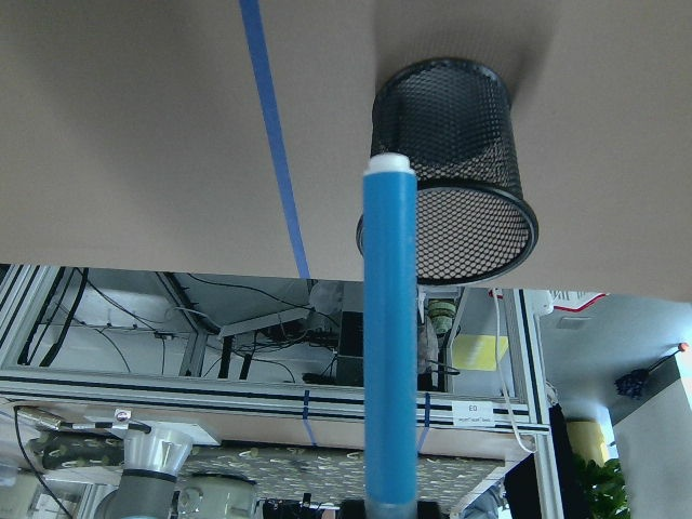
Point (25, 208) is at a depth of 17.4 inches.
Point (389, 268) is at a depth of 4.8 inches.
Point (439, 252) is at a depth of 12.2 inches.
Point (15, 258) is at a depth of 20.6 inches.
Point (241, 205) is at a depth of 16.3 inches.
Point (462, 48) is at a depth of 10.8 inches.
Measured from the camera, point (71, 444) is 51.0 inches away.
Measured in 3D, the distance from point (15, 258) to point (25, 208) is 4.4 inches.
